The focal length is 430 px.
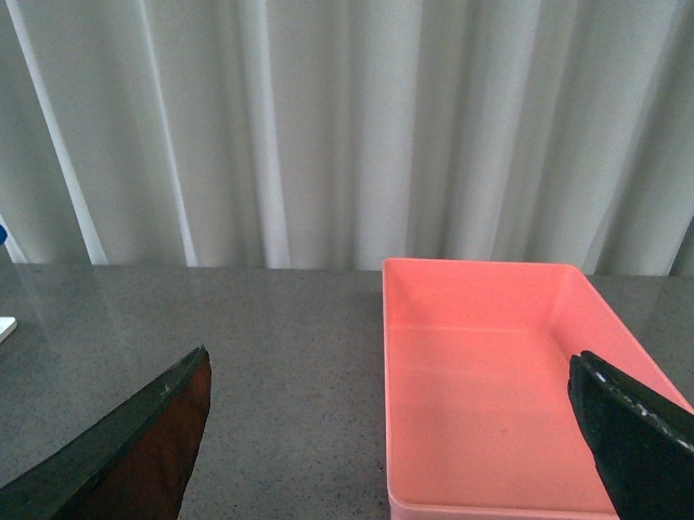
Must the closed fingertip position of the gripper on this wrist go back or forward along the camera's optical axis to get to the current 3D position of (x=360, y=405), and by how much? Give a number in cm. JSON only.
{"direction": "forward", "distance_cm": 37.3}

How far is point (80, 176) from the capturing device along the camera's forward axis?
65.9cm

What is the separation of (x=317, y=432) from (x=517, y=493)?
0.196 meters

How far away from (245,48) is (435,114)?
281 mm

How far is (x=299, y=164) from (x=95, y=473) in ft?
2.029

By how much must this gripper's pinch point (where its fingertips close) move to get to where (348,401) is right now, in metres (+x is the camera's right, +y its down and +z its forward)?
(-0.006, 0.129, 0.378)

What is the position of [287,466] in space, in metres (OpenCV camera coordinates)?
(-0.057, 0.192, 0.410)

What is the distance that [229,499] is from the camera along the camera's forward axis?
1.246 ft

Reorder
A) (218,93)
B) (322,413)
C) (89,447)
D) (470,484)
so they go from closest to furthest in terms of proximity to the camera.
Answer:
(89,447) → (470,484) → (322,413) → (218,93)

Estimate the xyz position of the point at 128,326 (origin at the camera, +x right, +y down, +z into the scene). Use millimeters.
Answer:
(-304, 86, 597)

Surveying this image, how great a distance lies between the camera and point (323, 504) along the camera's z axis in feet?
1.236

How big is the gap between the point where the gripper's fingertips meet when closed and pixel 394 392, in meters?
0.409

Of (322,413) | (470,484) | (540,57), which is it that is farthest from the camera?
(540,57)

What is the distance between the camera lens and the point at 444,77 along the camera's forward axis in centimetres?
59.5

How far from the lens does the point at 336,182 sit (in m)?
0.693

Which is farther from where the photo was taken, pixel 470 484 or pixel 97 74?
pixel 97 74

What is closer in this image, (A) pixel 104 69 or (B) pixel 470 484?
(B) pixel 470 484

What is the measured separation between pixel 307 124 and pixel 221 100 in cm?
13.3

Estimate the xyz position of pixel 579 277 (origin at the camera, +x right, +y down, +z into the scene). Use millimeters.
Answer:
(280, 15, 516)

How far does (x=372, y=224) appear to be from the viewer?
706mm

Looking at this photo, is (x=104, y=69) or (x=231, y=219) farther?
(x=231, y=219)

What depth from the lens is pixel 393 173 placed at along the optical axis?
651 millimetres

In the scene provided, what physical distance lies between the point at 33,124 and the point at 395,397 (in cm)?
66.2

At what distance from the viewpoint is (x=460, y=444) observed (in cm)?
42.8

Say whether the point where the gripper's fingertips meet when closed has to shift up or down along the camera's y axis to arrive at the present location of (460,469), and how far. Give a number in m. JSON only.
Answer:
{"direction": "down", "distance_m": 0.170}

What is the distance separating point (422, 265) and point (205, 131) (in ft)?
1.236

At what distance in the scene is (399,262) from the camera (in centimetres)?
55.5
